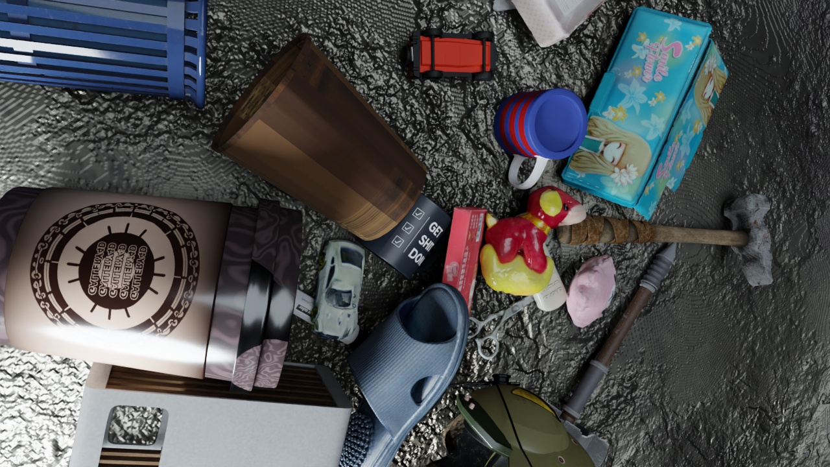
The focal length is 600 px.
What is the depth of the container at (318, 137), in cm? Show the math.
Endpoints: (251, 83), (408, 213)
Physical size ~ 19.5 cm
Apparent size = sqrt((408 - 251)**2 + (213 - 83)**2) = 204 px
Distance from the camera = focal length * physical size / apparent size = 600 * 19.5 / 204 = 57.4 cm
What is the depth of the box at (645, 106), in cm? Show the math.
Endpoints: (675, 16), (595, 196)
Physical size ~ 23.7 cm
Apparent size = sqrt((675 - 595)**2 + (196 - 16)**2) = 197 px
Distance from the camera = focal length * physical size / apparent size = 600 * 23.7 / 197 = 72.2 cm
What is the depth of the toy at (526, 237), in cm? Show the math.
Endpoints: (534, 190), (533, 294)
Physical size ~ 11.9 cm
Apparent size = sqrt((534 - 533)**2 + (294 - 190)**2) = 104 px
Distance from the camera = focal length * physical size / apparent size = 600 * 11.9 / 104 = 68.7 cm
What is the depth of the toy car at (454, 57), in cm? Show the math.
Endpoints: (401, 52), (495, 55)
Physical size ~ 10.0 cm
Apparent size = sqrt((495 - 401)**2 + (55 - 52)**2) = 94 px
Distance from the camera = focal length * physical size / apparent size = 600 * 10.0 / 94 = 63.8 cm
